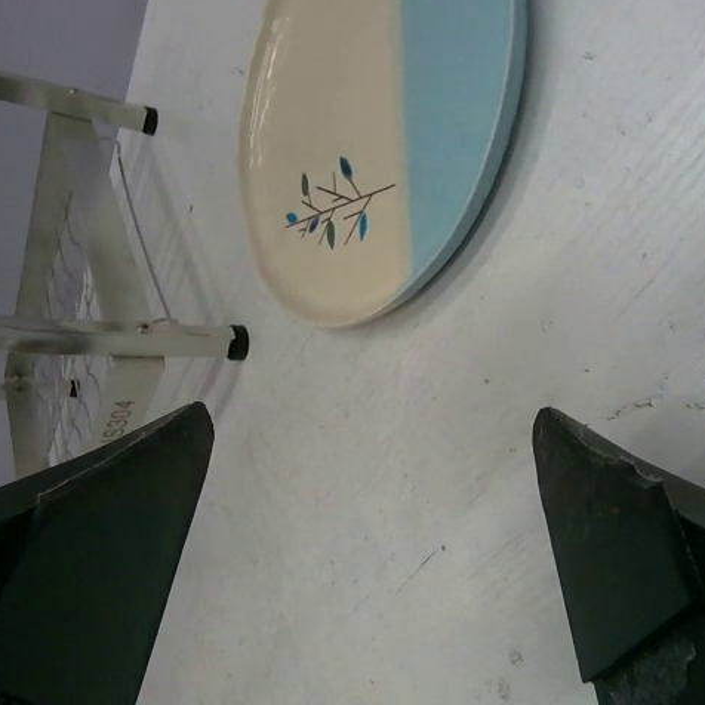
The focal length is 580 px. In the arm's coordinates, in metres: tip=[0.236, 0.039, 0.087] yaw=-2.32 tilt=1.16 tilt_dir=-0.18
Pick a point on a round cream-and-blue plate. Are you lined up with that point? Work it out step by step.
Round cream-and-blue plate: at (381, 101)
Where the gripper would land if lowered straight down: (552, 408)
Error right in the image ≈ -0.089 m
Error up in the image ≈ 0.133 m
Image right, in the arm's axes = (cos(yaw), sin(yaw)) = (cos(-2.32), sin(-2.32)) = (-0.681, -0.732)
Image up, in the arm's axes = (-sin(yaw), cos(yaw)) = (0.732, -0.681)
Move = error right × image right + error up × image up = -0.089 × (-0.681, -0.732) + 0.133 × (0.732, -0.681) = (0.158, -0.025) m
Goal = tip + move = (0.236, 0.039) + (0.158, -0.025) = (0.394, 0.014) m
Distance to move = √(0.158² + (-0.025)²) = 0.160 m
Lined up (within 0.02 m)? 0.160 ≥ 0.02, so no
